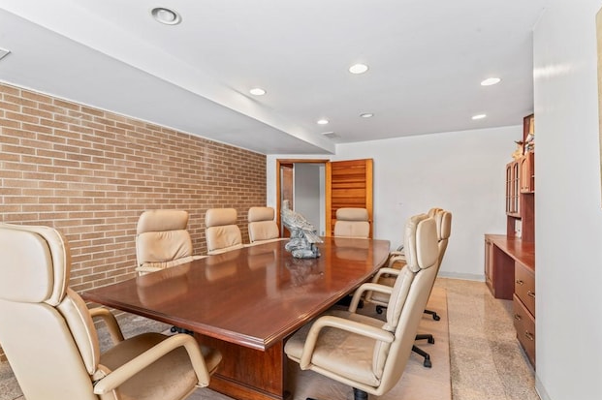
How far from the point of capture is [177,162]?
3465 mm

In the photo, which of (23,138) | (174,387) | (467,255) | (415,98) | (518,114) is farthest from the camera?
(467,255)

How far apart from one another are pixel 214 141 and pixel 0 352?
2954 mm

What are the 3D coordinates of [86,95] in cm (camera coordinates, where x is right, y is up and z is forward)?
(-184, 90, 236)

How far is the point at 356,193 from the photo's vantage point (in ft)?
16.2

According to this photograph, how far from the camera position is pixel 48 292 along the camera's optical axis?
0.84 metres

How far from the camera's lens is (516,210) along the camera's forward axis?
11.2 ft

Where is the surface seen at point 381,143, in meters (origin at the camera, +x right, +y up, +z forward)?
(1.45, 1.01, 4.94)

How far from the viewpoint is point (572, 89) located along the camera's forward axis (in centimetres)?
125

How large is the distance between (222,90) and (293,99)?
0.77m

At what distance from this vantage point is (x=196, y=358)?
116cm

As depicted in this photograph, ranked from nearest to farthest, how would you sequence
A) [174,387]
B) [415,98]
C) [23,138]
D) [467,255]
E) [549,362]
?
[174,387] → [549,362] → [23,138] → [415,98] → [467,255]

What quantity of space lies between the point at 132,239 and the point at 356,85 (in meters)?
2.80

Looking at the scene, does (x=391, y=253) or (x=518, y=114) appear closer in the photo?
(x=391, y=253)

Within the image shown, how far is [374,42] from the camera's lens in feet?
6.24

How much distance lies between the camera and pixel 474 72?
7.68 feet

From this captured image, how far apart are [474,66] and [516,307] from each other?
2079 millimetres

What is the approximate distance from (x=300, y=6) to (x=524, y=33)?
151 cm

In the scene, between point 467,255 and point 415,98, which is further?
point 467,255

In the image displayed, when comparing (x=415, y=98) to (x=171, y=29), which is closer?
(x=171, y=29)

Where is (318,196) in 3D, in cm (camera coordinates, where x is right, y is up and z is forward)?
(45, 10, 700)

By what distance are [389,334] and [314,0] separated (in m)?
1.72

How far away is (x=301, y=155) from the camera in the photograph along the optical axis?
17.3ft
